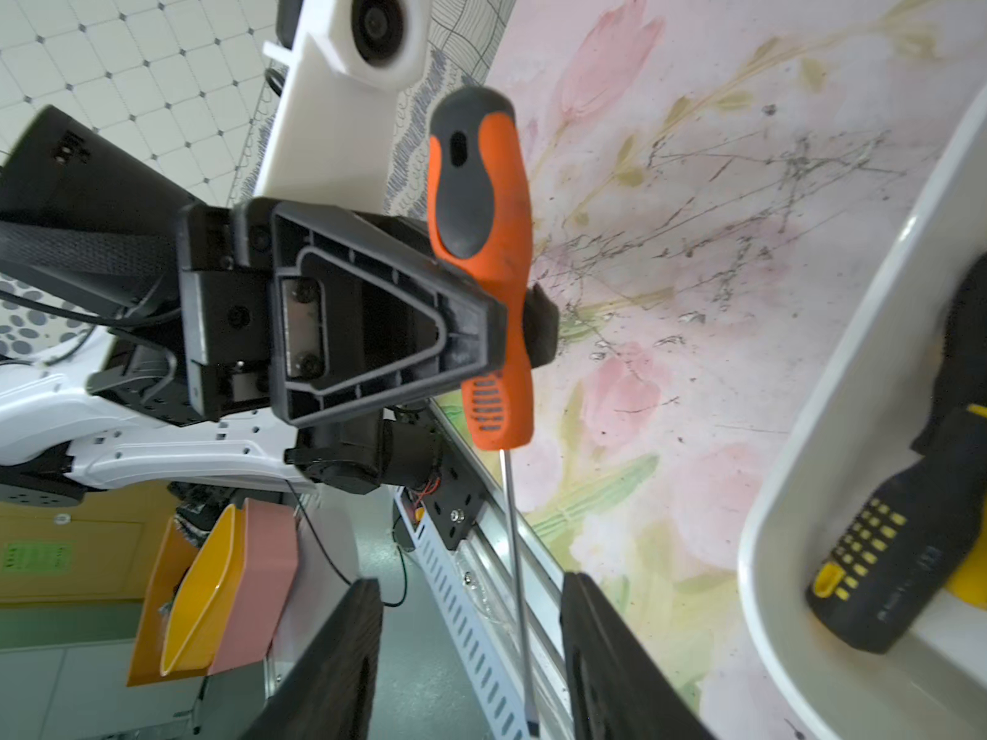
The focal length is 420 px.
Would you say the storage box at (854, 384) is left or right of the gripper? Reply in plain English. To grasp the storage box at (854, 384), the jaws have to slide right.
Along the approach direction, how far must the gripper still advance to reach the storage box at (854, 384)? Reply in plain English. Moving straight along its axis, the tool tip reaches the level of the storage box at (854, 384) after 0.076 metres.
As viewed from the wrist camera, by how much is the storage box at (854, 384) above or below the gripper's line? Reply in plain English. To bring the jaws onto the storage box at (854, 384) vertically in the wrist view, the gripper should travel 0.010 metres up.
